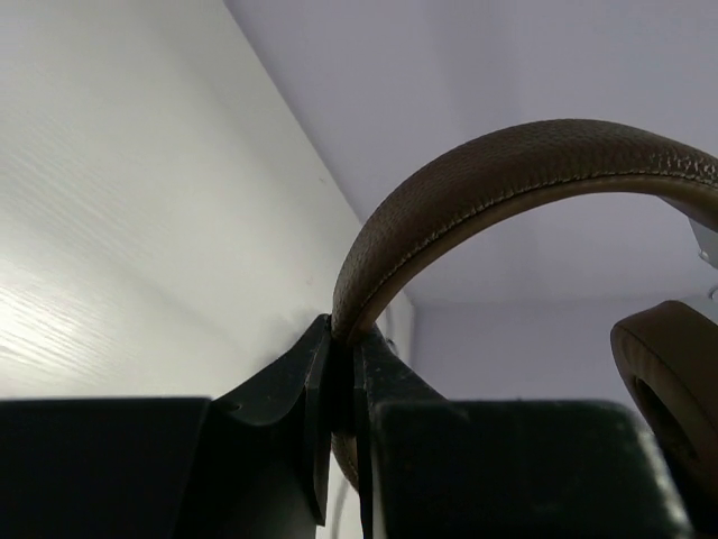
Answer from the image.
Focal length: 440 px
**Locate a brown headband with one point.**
(504, 180)

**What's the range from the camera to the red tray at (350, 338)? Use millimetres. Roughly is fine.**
I can't answer that: there isn't a red tray in the photo.

